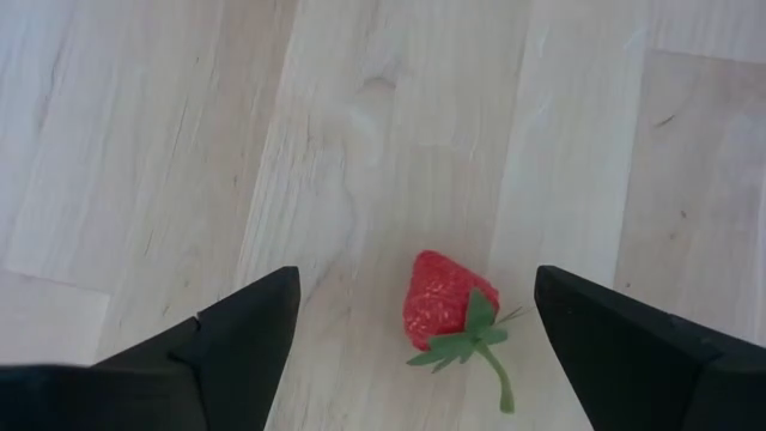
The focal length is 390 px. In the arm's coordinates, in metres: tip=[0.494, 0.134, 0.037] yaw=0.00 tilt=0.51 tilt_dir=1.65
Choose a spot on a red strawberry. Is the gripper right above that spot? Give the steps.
Red strawberry: pixel (445, 303)
Where the gripper would land: (419, 285)
Gap right in the image ~ 0.009 m
Gap up in the image ~ -0.005 m
Image right, in the arm's axes = (cos(yaw), sin(yaw)) = (cos(0.00), sin(0.00)) = (1.000, 0.000)
Image up, in the arm's axes = (-sin(yaw), cos(yaw)) = (0.000, 1.000)
Move = gap right * image right + gap up * image up = 0.009 * (1.000, 0.000) + (-0.005) * (0.000, 1.000) = (0.009, -0.005) m
Goal = tip + move = (0.494, 0.134) + (0.009, -0.005) = (0.503, 0.129) m
Length of the move = sqrt(0.009**2 + (-0.005)**2) = 0.010 m
Lined up (within 0.02 m)? 0.010 < 0.02, so yes
